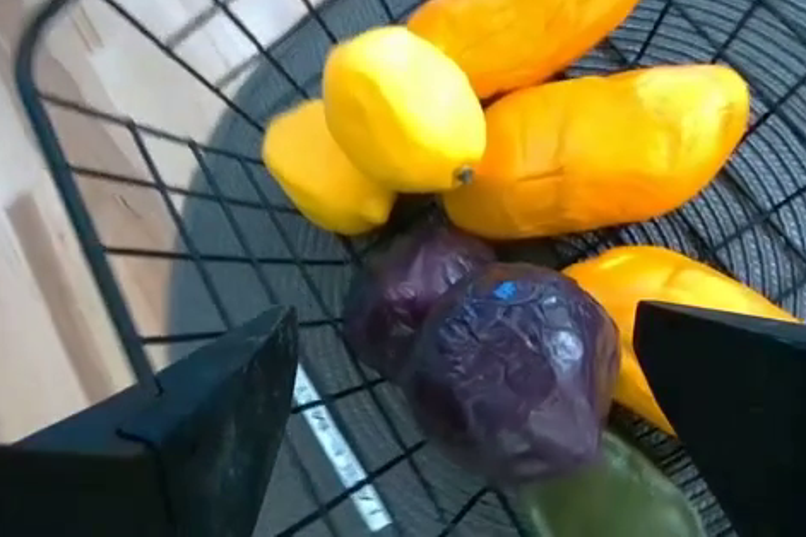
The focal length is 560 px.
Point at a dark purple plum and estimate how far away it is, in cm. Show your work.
Position in the image: (507, 383)
Edges: (474, 473), (557, 274)
Size in the image = sqrt((557 - 474)**2 + (473 - 274)**2) = 216 px
Physical size ~ 5.9 cm
Depth = focal length * physical size / size in the image = 560 * 5.9 / 216 = 15.3 cm
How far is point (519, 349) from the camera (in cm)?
14.4
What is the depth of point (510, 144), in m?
0.201
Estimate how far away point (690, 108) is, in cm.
18.8
